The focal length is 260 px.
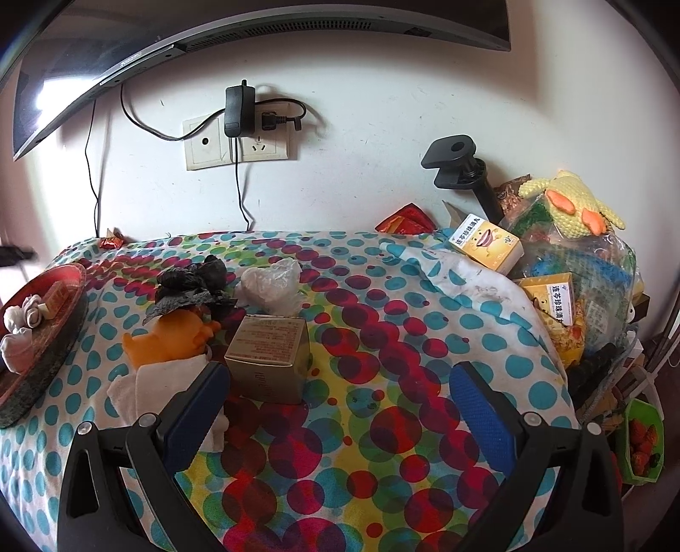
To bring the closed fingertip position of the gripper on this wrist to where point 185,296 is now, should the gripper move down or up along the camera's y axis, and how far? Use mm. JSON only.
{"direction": "up", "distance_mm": 31}

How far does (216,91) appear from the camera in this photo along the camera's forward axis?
0.270 m

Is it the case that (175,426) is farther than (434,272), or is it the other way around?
(434,272)

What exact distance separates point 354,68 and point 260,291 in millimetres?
319

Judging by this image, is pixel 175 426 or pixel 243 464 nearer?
pixel 175 426

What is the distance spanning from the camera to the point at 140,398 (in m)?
0.106

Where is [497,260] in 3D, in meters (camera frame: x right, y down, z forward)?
(0.174, -0.031, 0.250)

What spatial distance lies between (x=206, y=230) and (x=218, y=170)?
0.110 meters

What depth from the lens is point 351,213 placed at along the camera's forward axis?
0.393m

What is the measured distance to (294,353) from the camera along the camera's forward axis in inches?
5.79

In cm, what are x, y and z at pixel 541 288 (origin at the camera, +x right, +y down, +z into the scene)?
(21.6, 0.0, 21.9)

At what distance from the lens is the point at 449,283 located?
10.40 inches

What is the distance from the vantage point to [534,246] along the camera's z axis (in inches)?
10.98

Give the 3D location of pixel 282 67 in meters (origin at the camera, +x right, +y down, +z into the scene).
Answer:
(-0.078, -0.305, 0.259)

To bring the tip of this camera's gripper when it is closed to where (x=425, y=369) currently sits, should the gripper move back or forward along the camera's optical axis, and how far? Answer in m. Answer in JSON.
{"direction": "forward", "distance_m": 0.060}

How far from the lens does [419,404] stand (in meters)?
0.163

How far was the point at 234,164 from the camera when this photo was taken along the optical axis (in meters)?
0.339

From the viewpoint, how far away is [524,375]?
0.161 m

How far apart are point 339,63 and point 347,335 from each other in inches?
13.73

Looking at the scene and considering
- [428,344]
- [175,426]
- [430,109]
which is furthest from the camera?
[430,109]

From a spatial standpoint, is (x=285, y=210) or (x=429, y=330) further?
(x=285, y=210)

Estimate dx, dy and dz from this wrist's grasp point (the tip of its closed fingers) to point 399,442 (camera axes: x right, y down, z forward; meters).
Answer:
(0.036, 0.059, 0.010)

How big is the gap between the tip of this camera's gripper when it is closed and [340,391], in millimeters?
55

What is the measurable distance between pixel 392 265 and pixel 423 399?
187mm

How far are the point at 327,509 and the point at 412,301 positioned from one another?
20.2 cm

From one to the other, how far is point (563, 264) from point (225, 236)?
0.494 meters

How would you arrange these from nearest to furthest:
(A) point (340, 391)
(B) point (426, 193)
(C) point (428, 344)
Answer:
(A) point (340, 391) < (C) point (428, 344) < (B) point (426, 193)
